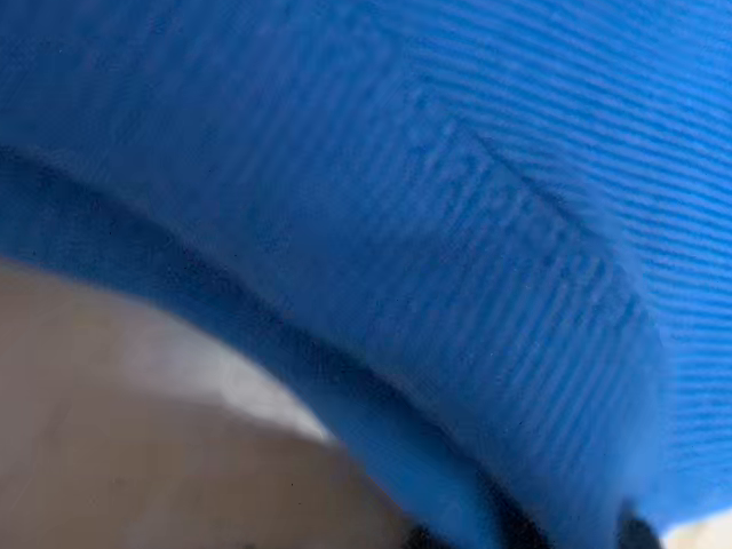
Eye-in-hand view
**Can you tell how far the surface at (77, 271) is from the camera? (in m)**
0.069 m

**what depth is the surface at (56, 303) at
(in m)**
0.071 m

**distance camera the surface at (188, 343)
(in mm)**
78 mm

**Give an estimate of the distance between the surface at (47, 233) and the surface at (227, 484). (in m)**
0.031 m

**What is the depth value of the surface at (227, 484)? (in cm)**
8.6 cm

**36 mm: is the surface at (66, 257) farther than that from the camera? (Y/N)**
Y

